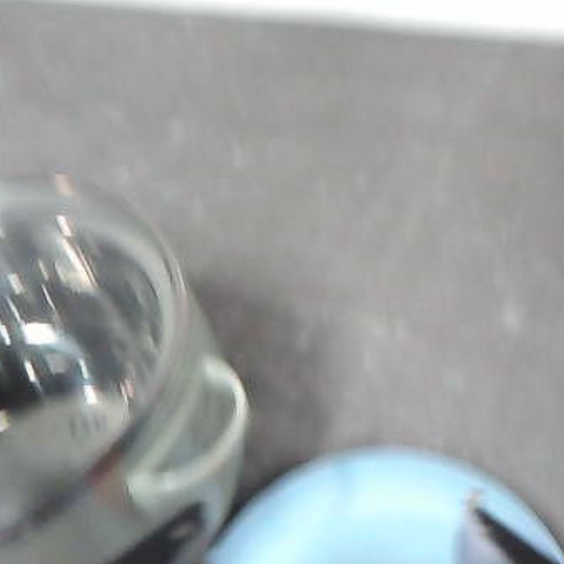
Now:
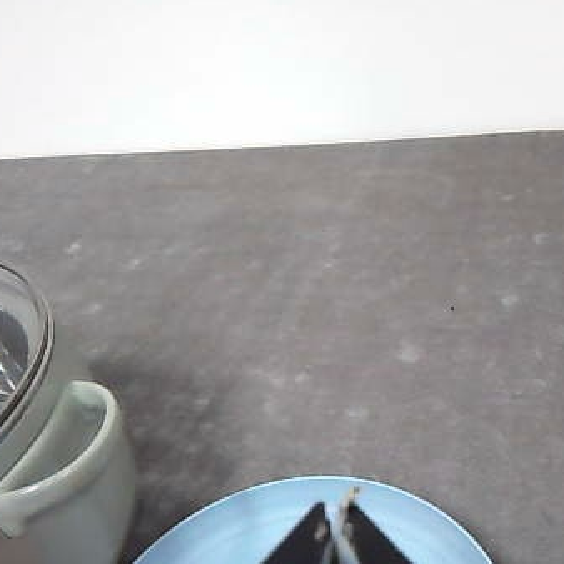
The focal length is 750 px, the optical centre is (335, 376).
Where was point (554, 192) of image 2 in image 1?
out of view
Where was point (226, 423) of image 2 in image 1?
[325, 369]
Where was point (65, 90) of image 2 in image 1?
out of view
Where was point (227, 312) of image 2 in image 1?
[331, 237]
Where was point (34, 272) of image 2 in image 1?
[135, 156]
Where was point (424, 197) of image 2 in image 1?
[548, 118]
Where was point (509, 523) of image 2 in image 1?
out of view
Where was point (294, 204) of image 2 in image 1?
[406, 106]
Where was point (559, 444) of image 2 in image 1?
out of view
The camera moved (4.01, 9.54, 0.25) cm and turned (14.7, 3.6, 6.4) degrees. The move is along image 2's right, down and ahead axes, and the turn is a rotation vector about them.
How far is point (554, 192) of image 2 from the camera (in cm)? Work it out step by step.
Match in image 1: out of view, so can't triangulate
Depth by eye ≈ 63.6 cm
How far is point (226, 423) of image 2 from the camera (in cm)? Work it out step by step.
Match in image 1: (325, 369)
Lens distortion: small
Corrected for the turn = (325, 369) rotated by (-14.7, -3.6, -6.4) degrees = (287, 569)
Parallax in y = 569 − 423 = 146 px
Pixels from centre = 569 − 376 = 193 px
Depth = (focal length × move down − pixels from centre × move ahead) ÷ parallax = (750 × 9.54 − 193 × 0.25) ÷ 146 = (7155 − 48.25) ÷ 146 = 7106.75 ÷ 146 = 48.7 cm
